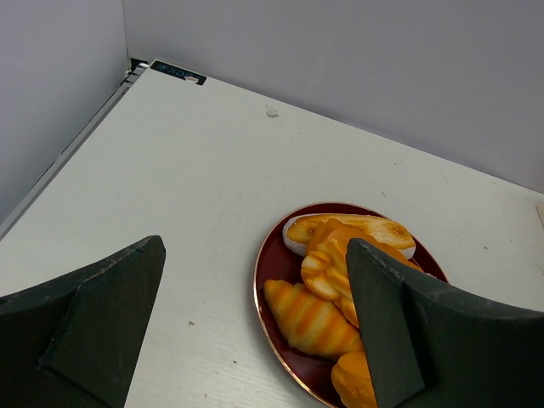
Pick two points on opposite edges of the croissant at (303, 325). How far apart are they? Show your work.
Physical size ~ 6.7 cm
Edges: (287, 340), (329, 301)
Apparent size = sqrt((329 - 287)**2 + (340 - 301)**2) = 57 px
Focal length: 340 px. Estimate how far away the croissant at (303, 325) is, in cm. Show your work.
Depth = focal length * physical size / apparent size = 340 * 6.7 / 57 = 40.0 cm
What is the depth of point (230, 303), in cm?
42.5
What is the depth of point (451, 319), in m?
0.068
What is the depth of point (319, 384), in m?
0.382
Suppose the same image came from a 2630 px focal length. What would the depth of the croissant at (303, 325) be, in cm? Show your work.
Depth = focal length * physical size / apparent size = 2630 * 6.7 / 57 = 309.1 cm
